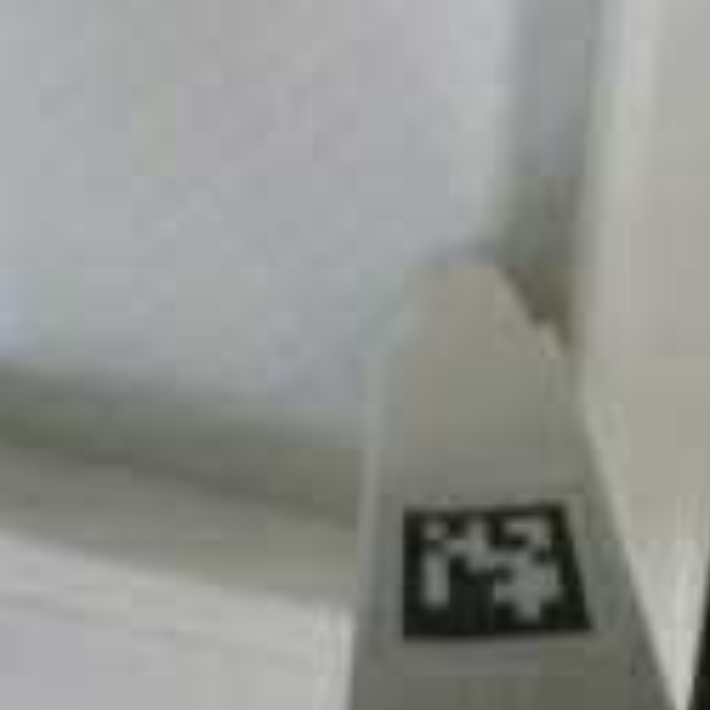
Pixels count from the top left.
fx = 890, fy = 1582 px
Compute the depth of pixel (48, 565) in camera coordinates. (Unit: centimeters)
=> 17.4
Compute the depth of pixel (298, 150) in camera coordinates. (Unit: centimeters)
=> 18.2
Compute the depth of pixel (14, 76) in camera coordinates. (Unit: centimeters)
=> 18.4
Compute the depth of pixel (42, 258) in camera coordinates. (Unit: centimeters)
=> 18.9
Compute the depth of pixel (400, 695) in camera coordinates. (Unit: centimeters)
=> 8.1
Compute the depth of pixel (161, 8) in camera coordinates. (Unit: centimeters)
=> 18.0
